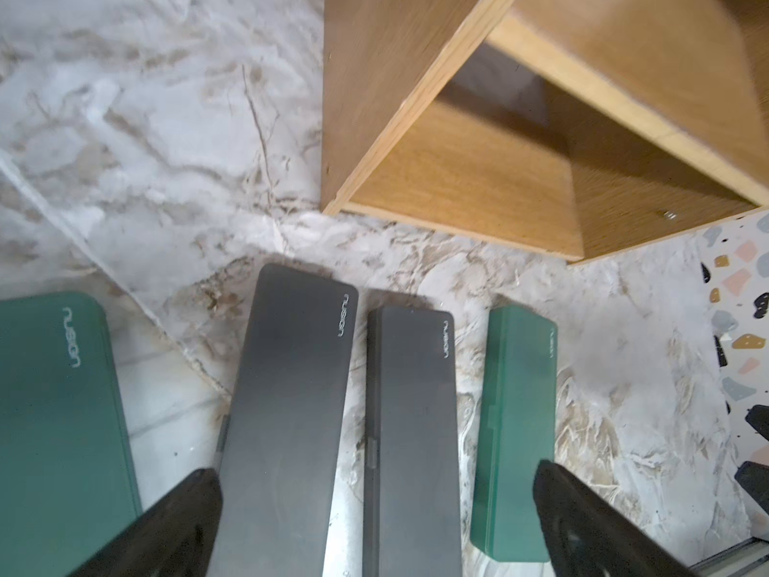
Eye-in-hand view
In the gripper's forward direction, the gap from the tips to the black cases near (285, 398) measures 8.8 cm.
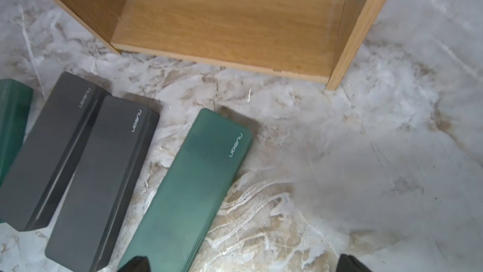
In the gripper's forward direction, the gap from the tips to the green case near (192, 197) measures 11.1 cm.
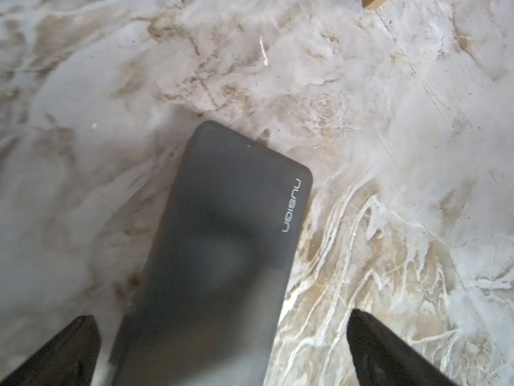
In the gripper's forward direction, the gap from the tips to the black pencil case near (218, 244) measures 3.1 cm.
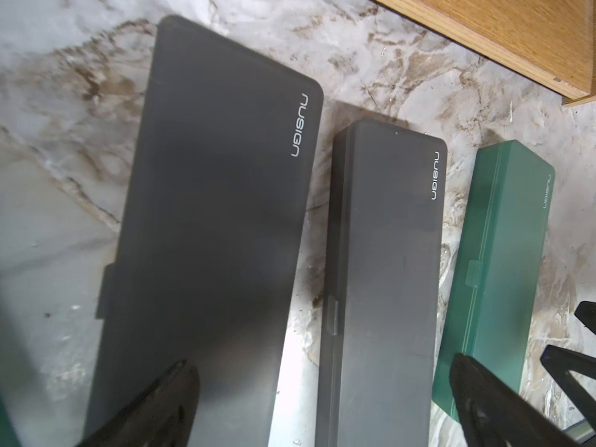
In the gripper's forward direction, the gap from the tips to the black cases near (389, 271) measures 5.6 cm.
